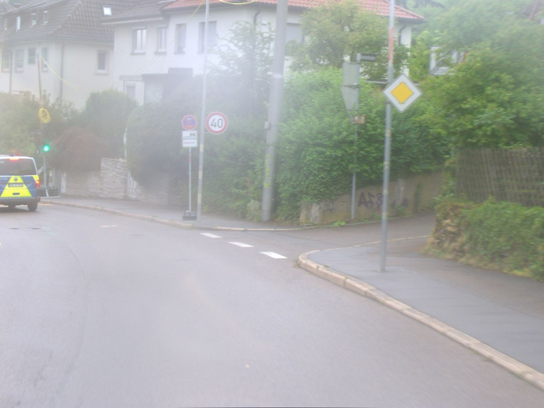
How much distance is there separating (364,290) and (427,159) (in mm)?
15673

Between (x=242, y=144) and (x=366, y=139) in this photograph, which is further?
(x=242, y=144)

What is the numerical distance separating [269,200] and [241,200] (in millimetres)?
2634

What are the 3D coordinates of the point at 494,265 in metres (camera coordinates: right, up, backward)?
(3.43, -0.94, -17.98)

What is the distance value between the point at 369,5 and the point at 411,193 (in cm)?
1689

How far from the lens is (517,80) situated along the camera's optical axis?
19.7m

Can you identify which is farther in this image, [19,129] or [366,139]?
[19,129]

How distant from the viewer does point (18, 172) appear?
3980 centimetres

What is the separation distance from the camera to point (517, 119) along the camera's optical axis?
60.6 ft

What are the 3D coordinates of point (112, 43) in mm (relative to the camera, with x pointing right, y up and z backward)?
(-9693, 9702, -70697)

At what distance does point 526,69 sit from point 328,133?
938 cm

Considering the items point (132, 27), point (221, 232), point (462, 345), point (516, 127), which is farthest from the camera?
point (132, 27)

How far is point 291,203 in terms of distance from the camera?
1240 inches

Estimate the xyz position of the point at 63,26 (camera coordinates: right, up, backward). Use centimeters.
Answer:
(-1251, 1061, -6987)

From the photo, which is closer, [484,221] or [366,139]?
[484,221]

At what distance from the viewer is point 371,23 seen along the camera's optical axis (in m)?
43.4

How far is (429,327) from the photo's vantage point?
38.7 ft

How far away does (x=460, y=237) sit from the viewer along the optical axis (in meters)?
19.9

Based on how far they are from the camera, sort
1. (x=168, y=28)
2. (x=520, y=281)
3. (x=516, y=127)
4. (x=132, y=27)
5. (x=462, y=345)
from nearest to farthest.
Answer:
(x=462, y=345) < (x=520, y=281) < (x=516, y=127) < (x=168, y=28) < (x=132, y=27)

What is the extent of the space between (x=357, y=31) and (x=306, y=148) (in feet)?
50.0

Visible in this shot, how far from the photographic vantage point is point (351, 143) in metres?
29.4

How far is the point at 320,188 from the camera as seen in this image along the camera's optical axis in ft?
96.3

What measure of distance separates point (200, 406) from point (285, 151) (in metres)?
23.7
